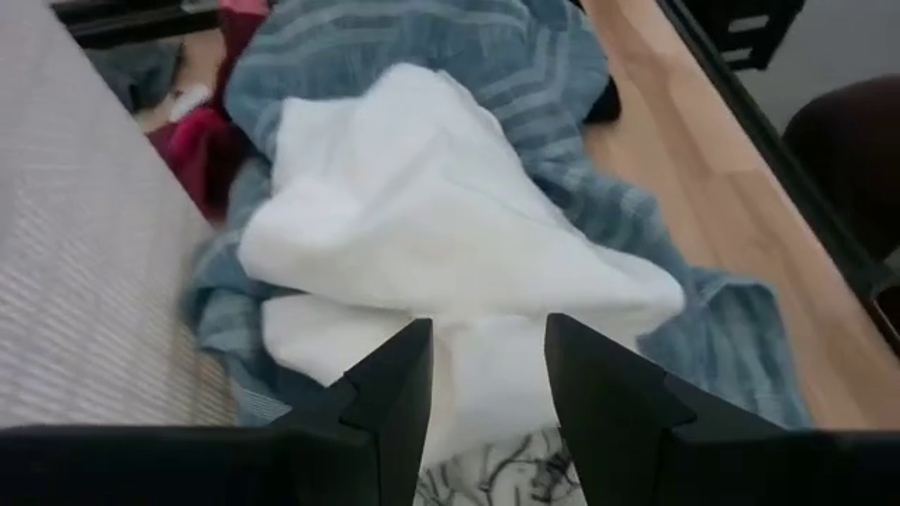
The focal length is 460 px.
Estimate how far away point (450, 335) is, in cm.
15.6
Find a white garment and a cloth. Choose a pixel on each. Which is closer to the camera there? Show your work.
White garment: at (408, 226), depth ≈ 16.4 cm
Cloth: at (135, 68), depth ≈ 42.4 cm
Depths: 16.4 < 42.4
Closer to the camera: white garment
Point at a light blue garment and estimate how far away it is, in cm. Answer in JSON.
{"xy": [513, 47], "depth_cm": 28.6}
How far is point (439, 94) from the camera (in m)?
0.220
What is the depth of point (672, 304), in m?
0.155
